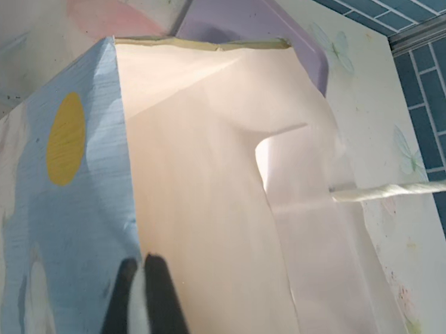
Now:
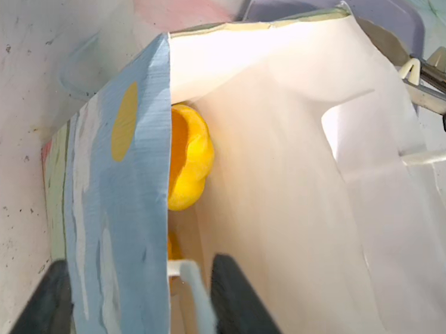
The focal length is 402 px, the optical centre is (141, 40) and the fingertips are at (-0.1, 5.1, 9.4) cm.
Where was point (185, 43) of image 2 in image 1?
[130, 54]
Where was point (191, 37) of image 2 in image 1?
[137, 47]
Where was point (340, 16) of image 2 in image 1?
[281, 47]
